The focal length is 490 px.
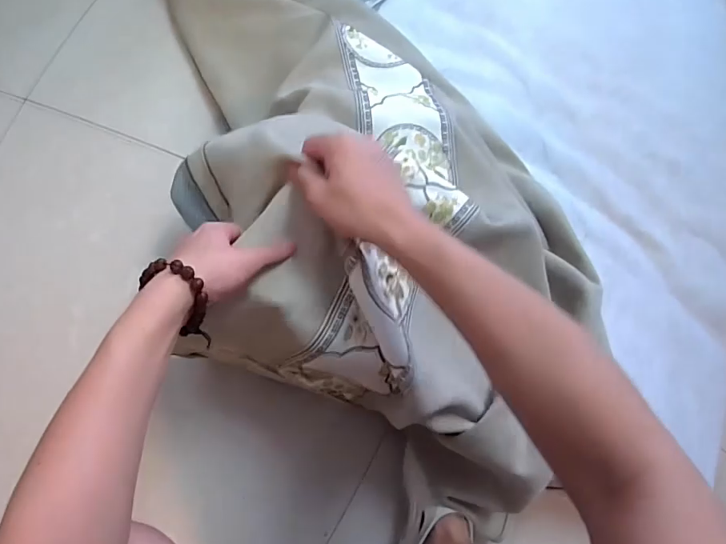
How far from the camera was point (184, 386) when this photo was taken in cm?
65.3

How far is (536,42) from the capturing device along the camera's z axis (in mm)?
821

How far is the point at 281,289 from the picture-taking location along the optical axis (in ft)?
1.50

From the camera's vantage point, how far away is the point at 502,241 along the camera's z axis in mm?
548

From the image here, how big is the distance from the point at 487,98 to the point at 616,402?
0.64 metres

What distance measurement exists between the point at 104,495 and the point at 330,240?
30.3cm

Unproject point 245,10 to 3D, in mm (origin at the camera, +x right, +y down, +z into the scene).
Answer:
(-163, -416, 684)

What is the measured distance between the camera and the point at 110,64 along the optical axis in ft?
2.37

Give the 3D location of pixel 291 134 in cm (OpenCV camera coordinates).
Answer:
(-6.8, -13.9, 47.9)

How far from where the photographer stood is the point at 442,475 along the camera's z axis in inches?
23.92

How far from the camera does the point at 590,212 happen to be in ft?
2.55

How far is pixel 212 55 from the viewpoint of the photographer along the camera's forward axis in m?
0.70

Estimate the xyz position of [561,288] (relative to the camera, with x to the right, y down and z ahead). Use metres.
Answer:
(0.243, 0.016, 0.564)

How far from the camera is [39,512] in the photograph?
0.21 metres
